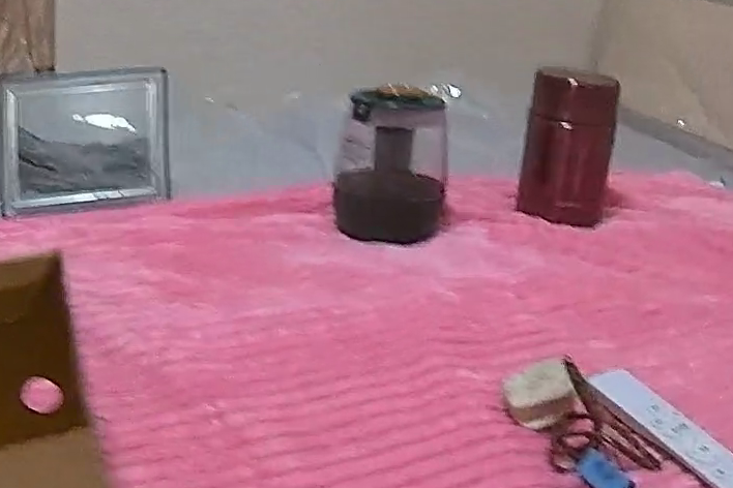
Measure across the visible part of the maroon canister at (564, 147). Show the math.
Actual size: about 10.9 cm
Endpoints: (524, 142), (612, 154)
Apparent size = sqrt((612 - 524)^2 + (154 - 142)^2) = 89 px
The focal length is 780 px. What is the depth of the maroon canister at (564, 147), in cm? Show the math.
Depth = focal length * actual size / apparent size = 780 * 10.9 / 89 = 95.5 cm
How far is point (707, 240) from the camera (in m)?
0.93
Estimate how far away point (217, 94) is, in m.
1.40
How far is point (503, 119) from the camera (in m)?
1.38
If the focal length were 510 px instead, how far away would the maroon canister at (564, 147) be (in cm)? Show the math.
Depth = focal length * actual size / apparent size = 510 * 10.9 / 89 = 62.5 cm
